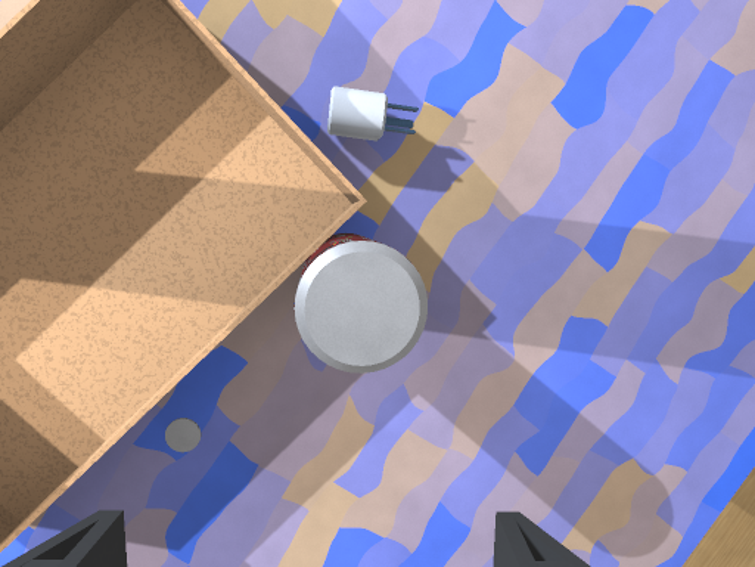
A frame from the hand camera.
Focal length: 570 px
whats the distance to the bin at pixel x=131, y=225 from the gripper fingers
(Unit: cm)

About 27.8 cm

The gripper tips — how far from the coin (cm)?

About 27.5 cm

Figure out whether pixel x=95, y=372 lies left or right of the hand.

Left

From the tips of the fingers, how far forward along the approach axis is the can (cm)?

About 12.2 cm

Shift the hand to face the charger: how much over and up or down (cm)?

Right: 0.9 cm, up: 10.0 cm

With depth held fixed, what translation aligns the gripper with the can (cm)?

Right: 0.7 cm, up: 1.7 cm

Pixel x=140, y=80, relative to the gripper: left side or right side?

Left

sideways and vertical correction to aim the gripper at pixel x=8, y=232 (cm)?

Left: 19.7 cm, up: 3.6 cm

